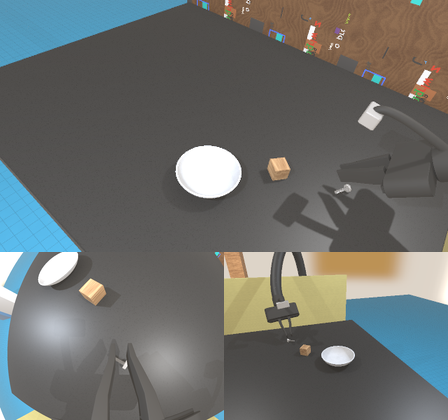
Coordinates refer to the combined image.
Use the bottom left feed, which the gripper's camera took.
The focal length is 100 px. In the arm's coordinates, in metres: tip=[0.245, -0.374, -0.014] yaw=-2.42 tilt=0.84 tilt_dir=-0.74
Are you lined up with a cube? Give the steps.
Cube: pixel (93, 291)
Spot straight below the gripper: (122, 349)
Gap right in the picture ≈ -0.041 m
Gap up in the picture ≈ 0.089 m
Picture right, in the arm's axes = (cos(yaw), sin(yaw)) = (cos(-2.42), sin(-2.42)) = (-0.751, -0.661)
Picture up, in the arm's axes = (-sin(yaw), cos(yaw)) = (0.661, -0.751)
Move = gap right × picture right + gap up × picture up = -0.041 × (-0.751, -0.661) + 0.089 × (0.661, -0.751) = (0.090, -0.040) m
Goal = tip + move = (0.245, -0.374) + (0.090, -0.040) = (0.335, -0.414) m
Length of the move = √(0.090² + (-0.040)²) = 0.098 m
Lined up (within 0.02 m)? 0.098 ≥ 0.02, so no
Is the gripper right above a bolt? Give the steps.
Bolt: pixel (123, 362)
Spot straight below the gripper: (122, 349)
Gap right in the picture ≈ 0.001 m
Gap up in the picture ≈ -0.020 m
Picture right, in the arm's axes = (cos(yaw), sin(yaw)) = (cos(-2.42), sin(-2.42)) = (-0.751, -0.661)
Picture up, in the arm's axes = (-sin(yaw), cos(yaw)) = (0.661, -0.751)
Move = gap right × picture right + gap up × picture up = 0.001 × (-0.751, -0.661) + (-0.020) × (0.661, -0.751) = (-0.014, 0.014) m
Goal = tip + move = (0.245, -0.374) + (-0.014, 0.014) = (0.231, -0.360) m
Length of the move = √((-0.014)² + 0.014²) = 0.01980 m
Lined up (within 0.02 m)? 0.01980 < 0.02, so yes
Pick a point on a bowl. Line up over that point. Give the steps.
Bowl: pixel (58, 268)
Spot straight below the gripper: (122, 349)
Gap right in the picture ≈ -0.159 m
Gap up in the picture ≈ 0.211 m
Picture right, in the arm's axes = (cos(yaw), sin(yaw)) = (cos(-2.42), sin(-2.42)) = (-0.751, -0.661)
Picture up, in the arm's axes = (-sin(yaw), cos(yaw)) = (0.661, -0.751)
Move = gap right × picture right + gap up × picture up = -0.159 × (-0.751, -0.661) + 0.211 × (0.661, -0.751) = (0.259, -0.053) m
Goal = tip + move = (0.245, -0.374) + (0.259, -0.053) = (0.504, -0.427) m
Length of the move = √(0.259² + (-0.053)²) = 0.264 m
Already lined up (within 0.02 m)? 0.264 ≥ 0.02, so no
